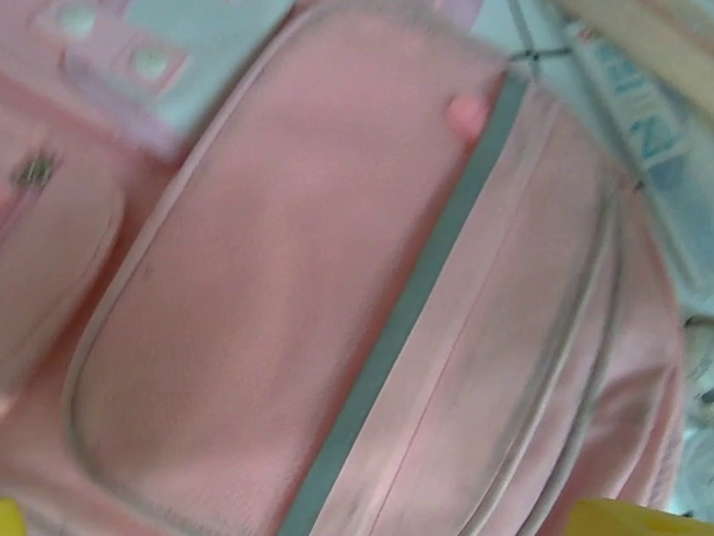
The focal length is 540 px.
What's the distance from the claw tips to the backpack seen at (324,410), in centimeters? Tell me briefly. 8.7 centimeters, roughly.
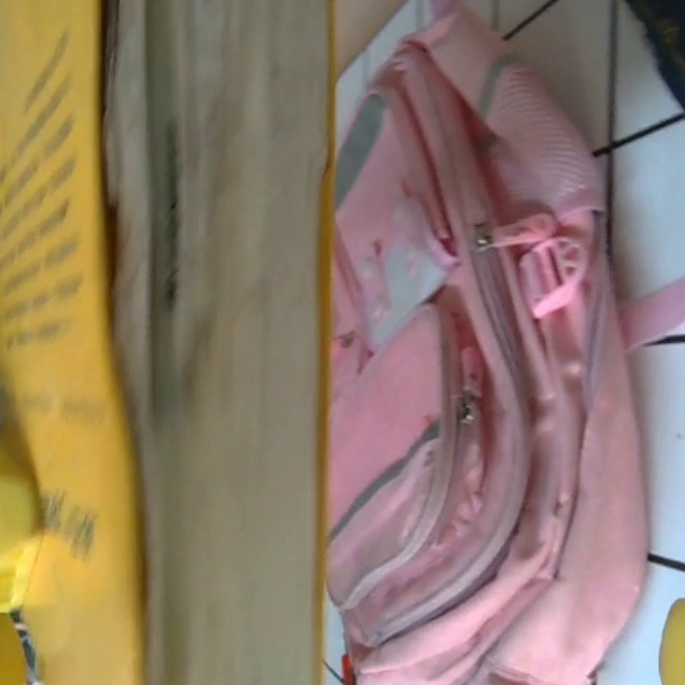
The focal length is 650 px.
What's the distance from the claw tips to the backpack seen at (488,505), in centimeters? Tell me briefly. 23.8 centimeters, roughly.
